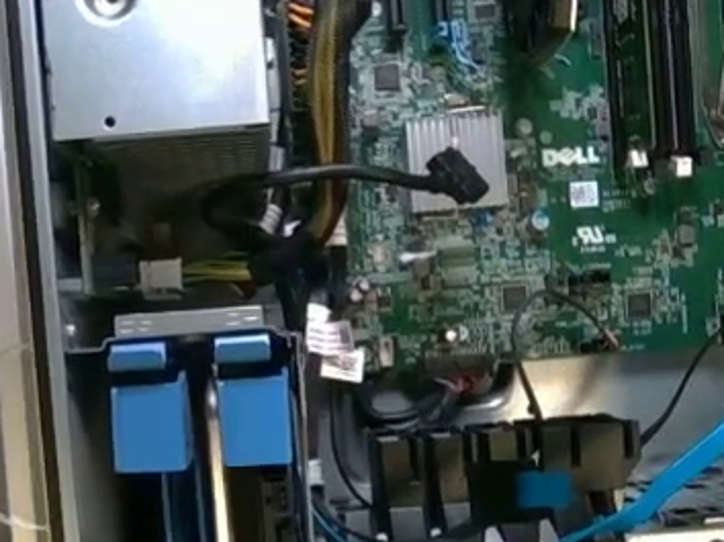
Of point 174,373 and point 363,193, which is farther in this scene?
point 363,193

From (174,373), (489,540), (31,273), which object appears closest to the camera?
(31,273)

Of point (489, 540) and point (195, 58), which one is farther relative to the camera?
point (489, 540)

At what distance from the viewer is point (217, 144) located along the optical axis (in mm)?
248

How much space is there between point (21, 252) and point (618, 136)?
290mm

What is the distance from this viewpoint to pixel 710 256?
403 millimetres

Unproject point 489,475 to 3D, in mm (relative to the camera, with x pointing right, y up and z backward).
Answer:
(48, -78, -307)

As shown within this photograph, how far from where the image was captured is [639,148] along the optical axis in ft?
1.247

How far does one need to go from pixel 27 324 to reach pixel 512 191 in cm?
24.4

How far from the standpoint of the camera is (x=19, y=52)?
8.66 inches

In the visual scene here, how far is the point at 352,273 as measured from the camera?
381mm

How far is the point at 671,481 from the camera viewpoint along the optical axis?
272mm

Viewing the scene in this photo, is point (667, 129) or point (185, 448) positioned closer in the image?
point (185, 448)

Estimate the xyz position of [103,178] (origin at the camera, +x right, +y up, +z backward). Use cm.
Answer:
(-8.4, 3.0, -25.7)

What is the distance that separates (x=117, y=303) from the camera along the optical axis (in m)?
0.270

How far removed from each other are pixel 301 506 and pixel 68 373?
82 millimetres

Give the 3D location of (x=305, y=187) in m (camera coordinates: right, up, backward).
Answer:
(-0.027, 0.038, -0.375)

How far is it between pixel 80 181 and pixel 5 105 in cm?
17.5

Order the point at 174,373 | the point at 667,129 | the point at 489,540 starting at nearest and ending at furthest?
the point at 174,373, the point at 489,540, the point at 667,129

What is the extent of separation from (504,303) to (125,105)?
219 mm

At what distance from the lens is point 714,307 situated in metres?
0.402

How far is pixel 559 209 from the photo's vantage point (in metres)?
0.395

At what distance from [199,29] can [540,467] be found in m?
0.199
